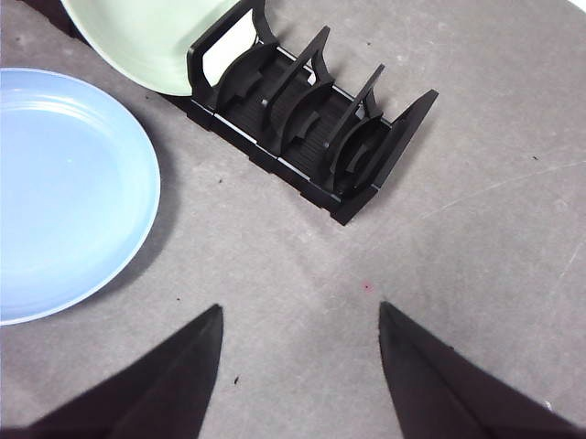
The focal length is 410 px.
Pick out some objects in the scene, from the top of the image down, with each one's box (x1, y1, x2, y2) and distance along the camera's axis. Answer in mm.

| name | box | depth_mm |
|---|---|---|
| pale green plate | [61, 0, 255, 96] | 338 |
| black dish rack | [24, 0, 438, 225] | 364 |
| light blue plate | [0, 69, 160, 325] | 328 |

